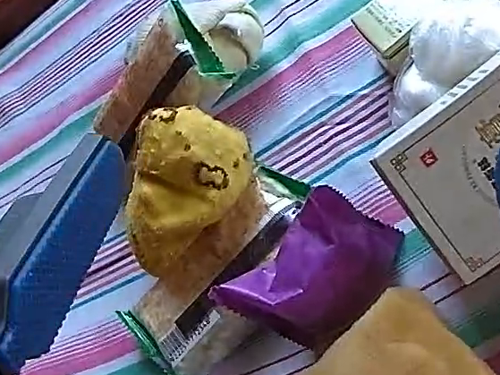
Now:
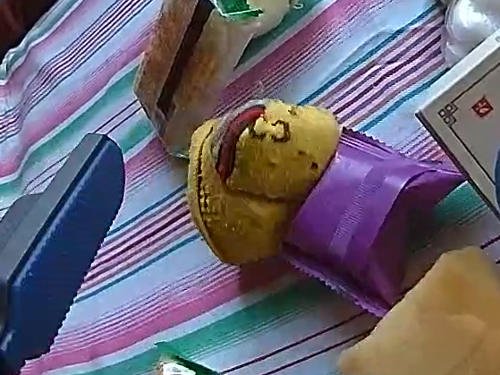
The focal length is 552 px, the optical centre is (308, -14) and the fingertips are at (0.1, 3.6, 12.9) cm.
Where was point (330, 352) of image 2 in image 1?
out of view
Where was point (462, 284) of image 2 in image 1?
[405, 315]
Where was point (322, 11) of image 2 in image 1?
[277, 73]
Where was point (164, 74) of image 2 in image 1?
[129, 118]
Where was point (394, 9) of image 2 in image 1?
[346, 76]
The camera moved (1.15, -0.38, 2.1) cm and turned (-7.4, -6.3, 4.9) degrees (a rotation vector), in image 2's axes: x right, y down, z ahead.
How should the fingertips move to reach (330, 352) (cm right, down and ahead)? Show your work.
Same point in image 1: out of view, so can't triangulate
Estimated depth: about 17.7 cm
Right of the camera: about 0.8 cm
Down from the camera: about 13.9 cm
From the fingertips = (right, down, depth) - fingertips = (0.8, 13.9, 17.7) - (0.1, 3.6, 12.9) = (0.7, 10.3, 4.8) cm
Would the fingertips close on that exact spot? no
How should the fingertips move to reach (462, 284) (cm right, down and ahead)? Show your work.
Same point in image 1: (405, 315)
Lens distortion: too large to triangulate
Estimated depth: about 13.4 cm
Right of the camera: about 4.3 cm
Down from the camera: about 8.3 cm
From the fingertips = (right, down, depth) - fingertips = (4.3, 8.3, 13.4) - (0.1, 3.6, 12.9) = (4.2, 4.7, 0.5) cm
Would the fingertips close on that exact spot? no
